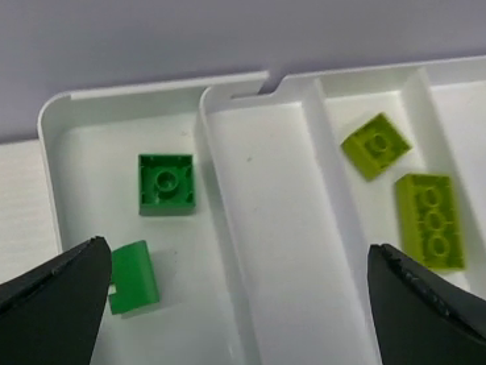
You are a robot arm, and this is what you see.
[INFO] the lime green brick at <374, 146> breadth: 38 mm
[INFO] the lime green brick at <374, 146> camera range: 339 mm
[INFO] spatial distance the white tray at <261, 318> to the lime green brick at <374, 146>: 133 mm
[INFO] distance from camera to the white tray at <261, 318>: 306 mm
